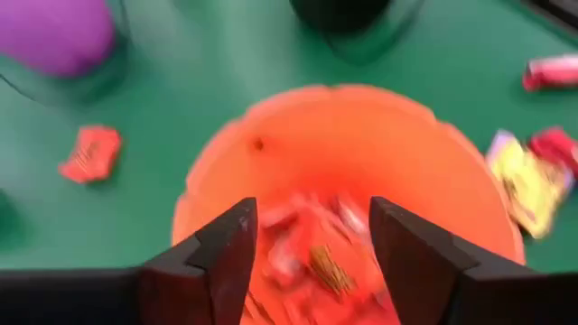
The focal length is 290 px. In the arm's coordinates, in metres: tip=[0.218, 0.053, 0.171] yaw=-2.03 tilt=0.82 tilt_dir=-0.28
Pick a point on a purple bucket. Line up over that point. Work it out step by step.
Purple bucket: at (57, 32)
Spot straight below the gripper: (335, 263)
Gap right in the picture ≈ -0.332 m
Gap up in the picture ≈ 0.277 m
Picture right, in the arm's axes = (cos(yaw), sin(yaw)) = (cos(-2.03), sin(-2.03)) = (-0.443, -0.896)
Picture up, in the arm's axes = (-sin(yaw), cos(yaw)) = (0.896, -0.443)
Move = gap right × picture right + gap up × picture up = -0.332 × (-0.443, -0.896) + 0.277 × (0.896, -0.443) = (0.395, 0.175) m
Goal = tip + move = (0.218, 0.053) + (0.395, 0.175) = (0.613, 0.228) m
Length of the move = √(0.395² + 0.175²) = 0.432 m
Lined up already (within 0.02 m)? 0.432 ≥ 0.02, so no
